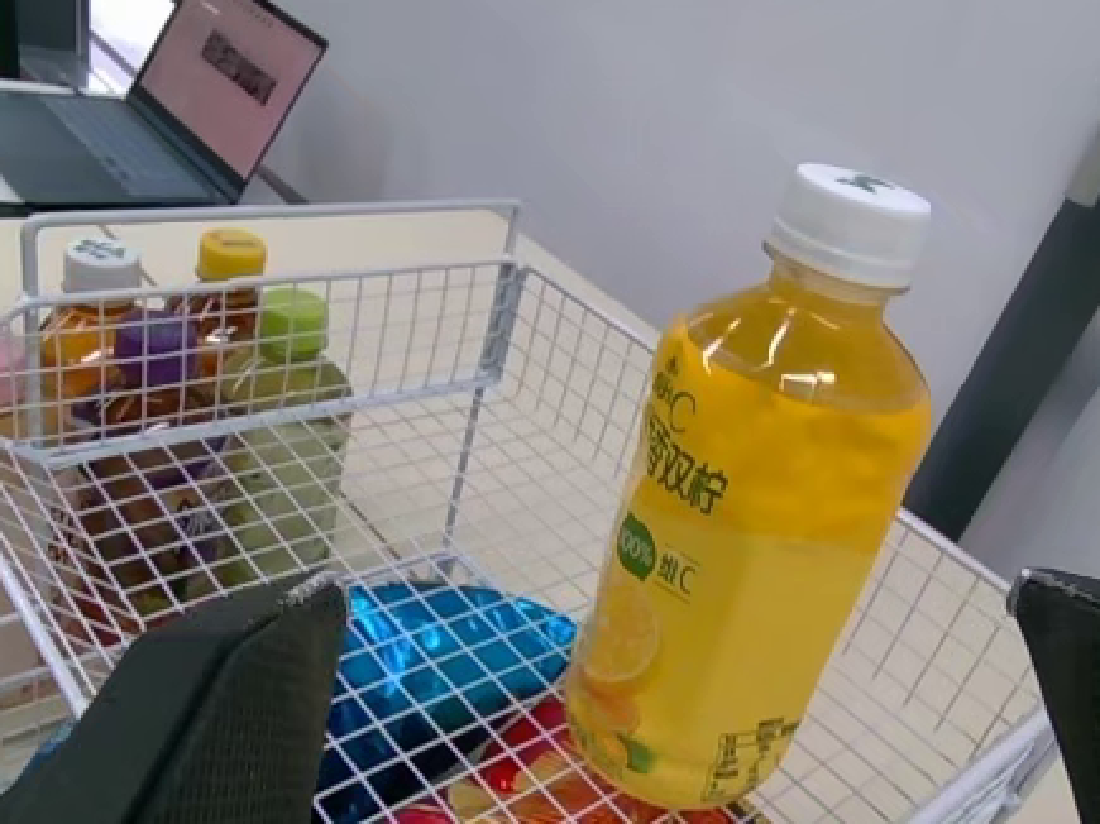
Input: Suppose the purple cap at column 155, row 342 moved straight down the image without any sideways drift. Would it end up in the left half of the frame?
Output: Yes
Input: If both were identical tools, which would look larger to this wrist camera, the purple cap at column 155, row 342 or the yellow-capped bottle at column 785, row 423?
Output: The yellow-capped bottle
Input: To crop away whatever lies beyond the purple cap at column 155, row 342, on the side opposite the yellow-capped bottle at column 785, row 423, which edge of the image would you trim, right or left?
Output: Left
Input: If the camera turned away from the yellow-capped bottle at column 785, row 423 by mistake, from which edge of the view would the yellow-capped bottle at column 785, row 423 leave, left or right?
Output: Right
